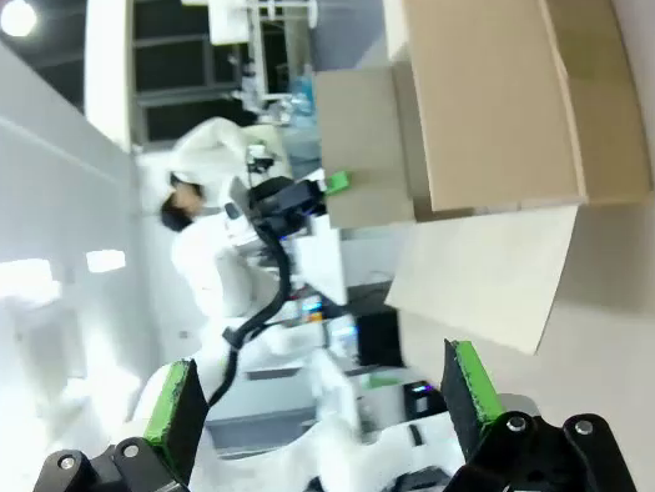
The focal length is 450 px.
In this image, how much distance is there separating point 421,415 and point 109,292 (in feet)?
10.10

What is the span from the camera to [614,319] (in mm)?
411

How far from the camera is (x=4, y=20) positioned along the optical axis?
3904 millimetres

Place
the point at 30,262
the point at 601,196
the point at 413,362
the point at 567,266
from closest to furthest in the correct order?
the point at 601,196 < the point at 567,266 < the point at 413,362 < the point at 30,262

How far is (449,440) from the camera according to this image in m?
0.88

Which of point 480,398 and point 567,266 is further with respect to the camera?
point 567,266

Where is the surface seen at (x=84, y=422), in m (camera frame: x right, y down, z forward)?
(-1.760, 1.287, 2.828)

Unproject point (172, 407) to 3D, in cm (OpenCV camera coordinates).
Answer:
(-4.3, 4.6, 11.9)

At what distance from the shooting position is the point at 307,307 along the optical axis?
2636mm

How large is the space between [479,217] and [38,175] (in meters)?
3.13

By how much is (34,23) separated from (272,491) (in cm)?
568.8

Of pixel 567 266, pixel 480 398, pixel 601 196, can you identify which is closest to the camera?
pixel 480 398

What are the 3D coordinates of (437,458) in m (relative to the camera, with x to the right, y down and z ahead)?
(0.235, 0.445, 0.872)

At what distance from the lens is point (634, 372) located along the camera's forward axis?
38.0 cm

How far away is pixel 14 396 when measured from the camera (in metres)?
2.01

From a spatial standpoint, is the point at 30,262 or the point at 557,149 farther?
the point at 30,262

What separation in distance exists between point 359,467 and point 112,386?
11.339ft

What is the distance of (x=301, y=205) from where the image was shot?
2.352ft

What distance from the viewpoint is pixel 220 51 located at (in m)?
5.24

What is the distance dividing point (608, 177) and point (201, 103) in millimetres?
5557

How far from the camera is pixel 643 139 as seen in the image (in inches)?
13.65

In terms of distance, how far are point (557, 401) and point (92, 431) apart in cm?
341.9

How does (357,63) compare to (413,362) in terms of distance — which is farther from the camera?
(357,63)
